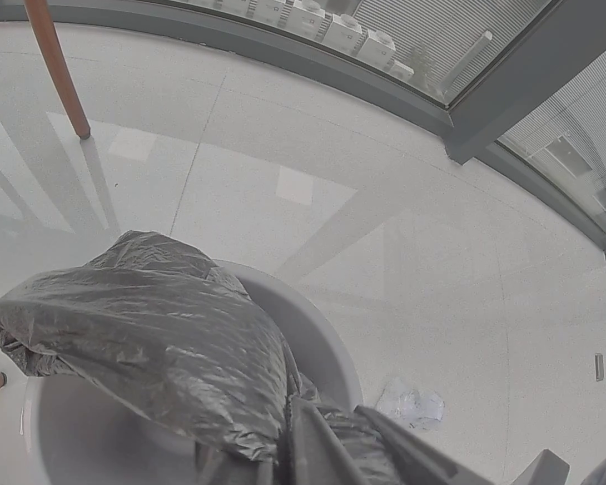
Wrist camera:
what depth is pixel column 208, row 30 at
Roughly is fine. Looking through the camera, pixel column 208, row 30 is about 0.58 meters away.
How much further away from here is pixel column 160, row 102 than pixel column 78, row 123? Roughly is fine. Pixel column 160, row 102 sits deeper in the scene than pixel column 78, row 123, by 0.12 meters.
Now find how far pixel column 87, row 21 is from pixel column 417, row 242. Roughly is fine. Taking depth into account, pixel column 417, row 242 and pixel column 87, row 21 are 0.97 meters apart.
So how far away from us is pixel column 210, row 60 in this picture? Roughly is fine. From where the picture was taken, pixel column 210, row 60 is about 0.60 meters away.
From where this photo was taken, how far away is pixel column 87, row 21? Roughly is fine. Along the camera's viewing axis, pixel column 87, row 21 is 0.50 meters out.
